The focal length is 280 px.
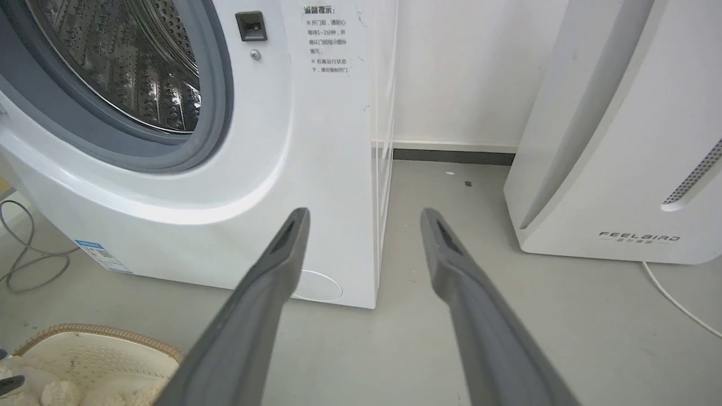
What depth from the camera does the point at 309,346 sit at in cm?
50.1

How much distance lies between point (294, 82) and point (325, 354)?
0.453 metres

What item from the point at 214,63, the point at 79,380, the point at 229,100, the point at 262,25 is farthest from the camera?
the point at 79,380

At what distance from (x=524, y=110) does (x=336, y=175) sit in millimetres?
669

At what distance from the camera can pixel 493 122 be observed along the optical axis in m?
0.775

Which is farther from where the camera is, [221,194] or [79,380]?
[79,380]

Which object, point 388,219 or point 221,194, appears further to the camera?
point 388,219

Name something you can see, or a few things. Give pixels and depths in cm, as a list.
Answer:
- smooth white appliance [620,141]: 38.2 cm

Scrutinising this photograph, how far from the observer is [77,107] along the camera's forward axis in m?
0.380

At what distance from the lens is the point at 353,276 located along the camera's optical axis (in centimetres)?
44.4

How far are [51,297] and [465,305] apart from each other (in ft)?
3.052

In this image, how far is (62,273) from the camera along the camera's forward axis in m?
0.651

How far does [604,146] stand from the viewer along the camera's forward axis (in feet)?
1.289

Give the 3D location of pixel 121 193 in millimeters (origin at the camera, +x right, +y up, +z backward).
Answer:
(-371, 11, -421)

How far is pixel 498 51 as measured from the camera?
2.145 feet

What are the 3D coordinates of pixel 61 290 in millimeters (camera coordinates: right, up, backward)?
(-701, -213, -613)

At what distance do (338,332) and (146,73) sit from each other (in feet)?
2.218

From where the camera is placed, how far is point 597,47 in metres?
0.363
